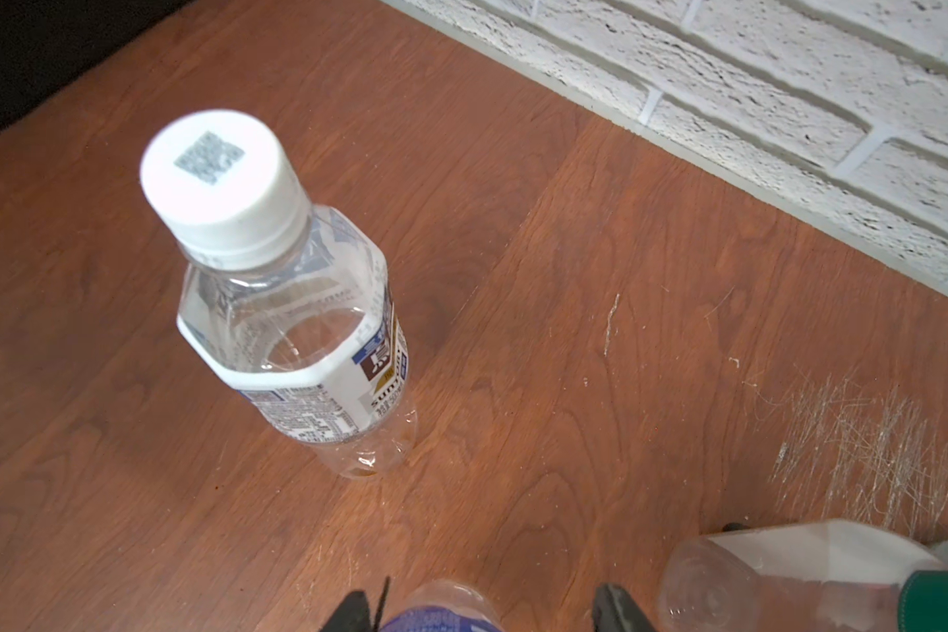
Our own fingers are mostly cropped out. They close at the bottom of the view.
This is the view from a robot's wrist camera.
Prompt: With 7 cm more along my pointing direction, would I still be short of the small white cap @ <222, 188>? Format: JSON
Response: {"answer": false}

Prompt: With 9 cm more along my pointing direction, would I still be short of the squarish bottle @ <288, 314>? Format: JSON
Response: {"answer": false}

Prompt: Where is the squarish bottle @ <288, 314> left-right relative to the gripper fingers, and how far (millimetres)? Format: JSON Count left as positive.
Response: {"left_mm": 53}

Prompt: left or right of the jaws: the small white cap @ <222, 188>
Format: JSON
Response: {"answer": "left"}

